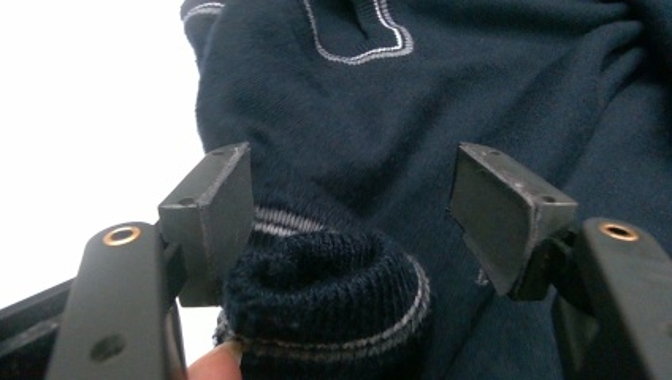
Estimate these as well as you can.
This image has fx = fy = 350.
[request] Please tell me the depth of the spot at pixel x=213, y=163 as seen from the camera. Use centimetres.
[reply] The spot at pixel x=213, y=163 appears at a camera distance of 9.4 centimetres.
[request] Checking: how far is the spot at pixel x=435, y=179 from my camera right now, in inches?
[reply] The spot at pixel x=435, y=179 appears at a camera distance of 6.1 inches.
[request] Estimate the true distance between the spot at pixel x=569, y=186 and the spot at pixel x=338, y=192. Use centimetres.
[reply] The distance of the spot at pixel x=569, y=186 from the spot at pixel x=338, y=192 is about 10.8 centimetres.
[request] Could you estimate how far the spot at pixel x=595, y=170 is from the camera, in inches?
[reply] The estimated depth of the spot at pixel x=595, y=170 from the camera is 6.4 inches.
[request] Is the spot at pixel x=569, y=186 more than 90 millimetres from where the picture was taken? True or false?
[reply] true
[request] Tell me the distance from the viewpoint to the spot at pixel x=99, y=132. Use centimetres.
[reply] The spot at pixel x=99, y=132 is at a depth of 17.8 centimetres.
